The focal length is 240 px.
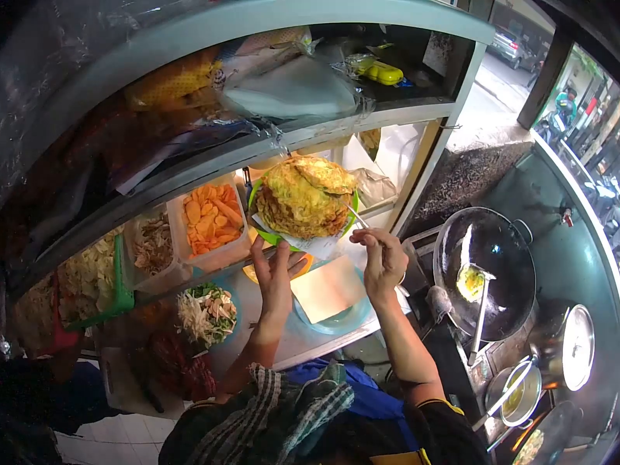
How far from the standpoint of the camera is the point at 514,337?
0.580 m

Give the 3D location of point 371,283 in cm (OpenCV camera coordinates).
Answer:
(9.3, 7.7, 35.0)

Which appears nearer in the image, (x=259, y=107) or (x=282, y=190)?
(x=259, y=107)

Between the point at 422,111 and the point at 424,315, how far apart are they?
75.2 cm

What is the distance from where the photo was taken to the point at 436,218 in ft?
2.655

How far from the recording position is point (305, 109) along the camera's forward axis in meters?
0.202

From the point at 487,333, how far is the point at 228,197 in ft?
2.799

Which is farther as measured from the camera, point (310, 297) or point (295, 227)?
point (310, 297)

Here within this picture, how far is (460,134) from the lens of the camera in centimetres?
52.2

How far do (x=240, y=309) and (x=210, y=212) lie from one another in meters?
0.327

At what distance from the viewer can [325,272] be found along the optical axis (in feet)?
2.178

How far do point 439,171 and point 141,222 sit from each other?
0.763 m

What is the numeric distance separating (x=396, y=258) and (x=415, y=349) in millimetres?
179

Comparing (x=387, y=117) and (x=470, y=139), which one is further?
(x=470, y=139)

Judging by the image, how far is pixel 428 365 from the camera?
0.334m

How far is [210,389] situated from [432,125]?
82.2 cm

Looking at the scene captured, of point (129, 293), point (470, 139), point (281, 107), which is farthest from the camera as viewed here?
point (470, 139)

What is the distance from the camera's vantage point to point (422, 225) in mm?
831

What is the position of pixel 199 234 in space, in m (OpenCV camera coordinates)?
(-0.222, 0.003, 0.442)

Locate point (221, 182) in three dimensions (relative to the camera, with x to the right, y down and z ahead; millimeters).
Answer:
(-202, -115, 509)

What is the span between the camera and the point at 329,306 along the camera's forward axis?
2.158 feet

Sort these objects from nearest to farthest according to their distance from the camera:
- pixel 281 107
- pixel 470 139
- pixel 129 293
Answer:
pixel 281 107
pixel 129 293
pixel 470 139

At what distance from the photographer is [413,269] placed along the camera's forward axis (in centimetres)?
75.5
